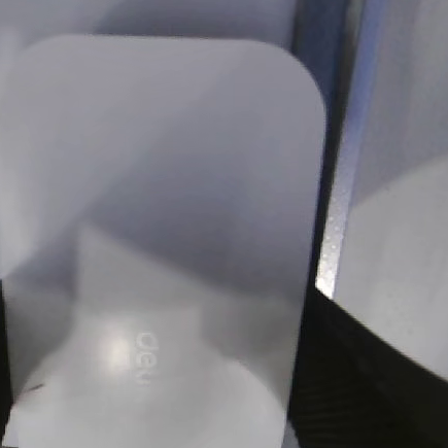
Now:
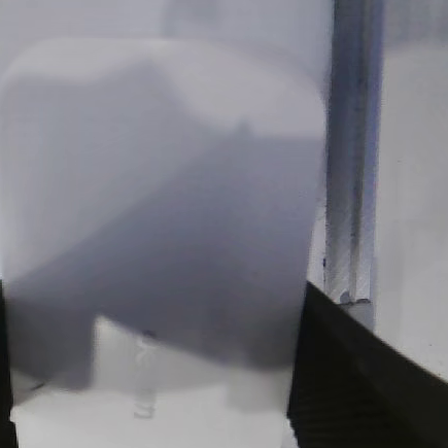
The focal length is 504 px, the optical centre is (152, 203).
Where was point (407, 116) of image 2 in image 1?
[398, 119]
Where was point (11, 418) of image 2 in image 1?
moved
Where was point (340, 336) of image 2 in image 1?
on the gripper
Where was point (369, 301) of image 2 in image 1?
hidden
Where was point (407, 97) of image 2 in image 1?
[402, 88]
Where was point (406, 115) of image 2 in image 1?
[396, 118]
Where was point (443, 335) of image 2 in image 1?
hidden
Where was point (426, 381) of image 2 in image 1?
on the gripper
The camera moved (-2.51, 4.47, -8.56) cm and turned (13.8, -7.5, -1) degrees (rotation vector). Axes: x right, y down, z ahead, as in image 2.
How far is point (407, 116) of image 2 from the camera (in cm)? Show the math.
In image 1: (398, 119)
Lens distortion: small
Corrected for the turn = (398, 119) rotated by (-13.8, 7.5, 1) degrees = (483, 245)
Parallax in y = 245 - 116 = 129 px
Pixels from centre = 245 - 203 = 42 px
Depth = (focal length · move down - pixels from centre · move ahead) / parallax = (504 · 4.47 - 42 · (-8.56)) / 129 = (2252.88 - (-359.52)) / 129 = 2612.4 / 129 = 20.3 cm
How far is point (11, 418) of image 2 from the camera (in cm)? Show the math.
In image 1: it moved, so can't triangulate
Depth by eye ≈ 11.0 cm
